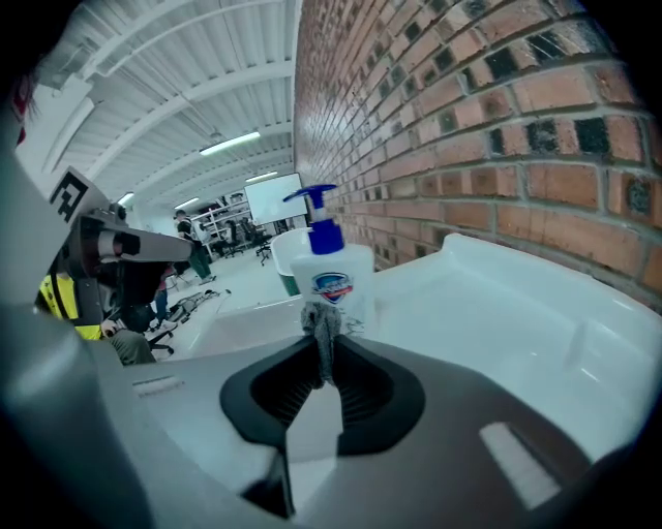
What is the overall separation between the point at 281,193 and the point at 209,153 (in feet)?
4.98

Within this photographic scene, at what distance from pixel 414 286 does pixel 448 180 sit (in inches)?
9.13

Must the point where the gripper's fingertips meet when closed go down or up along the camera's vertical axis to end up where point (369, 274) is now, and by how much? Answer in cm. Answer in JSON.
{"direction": "up", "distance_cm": 4.2}

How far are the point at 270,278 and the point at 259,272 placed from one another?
44.9 cm

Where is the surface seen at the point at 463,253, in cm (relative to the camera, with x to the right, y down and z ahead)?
(25.3, -1.6, 24.3)

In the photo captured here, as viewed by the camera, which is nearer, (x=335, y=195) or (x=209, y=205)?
(x=335, y=195)

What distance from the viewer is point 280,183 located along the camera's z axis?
2.64 metres

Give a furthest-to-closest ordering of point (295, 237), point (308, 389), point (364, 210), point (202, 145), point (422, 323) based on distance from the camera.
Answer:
point (202, 145), point (295, 237), point (364, 210), point (422, 323), point (308, 389)

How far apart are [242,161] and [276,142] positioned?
1.03 metres

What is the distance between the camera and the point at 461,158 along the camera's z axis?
204 millimetres

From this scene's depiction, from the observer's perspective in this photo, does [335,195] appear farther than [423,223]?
Yes

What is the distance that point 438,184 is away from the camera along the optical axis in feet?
0.92

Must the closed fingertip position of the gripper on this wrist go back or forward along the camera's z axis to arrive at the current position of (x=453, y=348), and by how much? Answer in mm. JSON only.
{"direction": "forward", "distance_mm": 30}

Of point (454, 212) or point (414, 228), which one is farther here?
point (414, 228)

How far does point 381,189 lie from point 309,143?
128.6cm

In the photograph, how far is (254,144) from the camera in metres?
2.78

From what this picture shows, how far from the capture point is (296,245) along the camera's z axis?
171.2cm

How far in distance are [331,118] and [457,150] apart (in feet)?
2.50

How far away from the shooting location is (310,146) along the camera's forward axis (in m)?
1.30

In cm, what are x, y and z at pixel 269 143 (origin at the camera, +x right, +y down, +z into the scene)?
(-137.4, -269.0, 289.7)

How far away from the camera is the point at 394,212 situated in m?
0.47

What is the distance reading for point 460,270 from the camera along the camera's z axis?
0.24 metres

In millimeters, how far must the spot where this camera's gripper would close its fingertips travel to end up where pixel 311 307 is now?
22

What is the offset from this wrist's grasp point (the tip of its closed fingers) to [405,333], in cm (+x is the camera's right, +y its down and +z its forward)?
(10.2, 3.7, 6.9)

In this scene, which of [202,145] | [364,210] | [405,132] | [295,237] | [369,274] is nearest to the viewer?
[369,274]

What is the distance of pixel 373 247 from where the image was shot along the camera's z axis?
70.2 centimetres

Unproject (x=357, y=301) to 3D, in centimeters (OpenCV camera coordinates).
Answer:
(2.4, 3.4, 13.3)
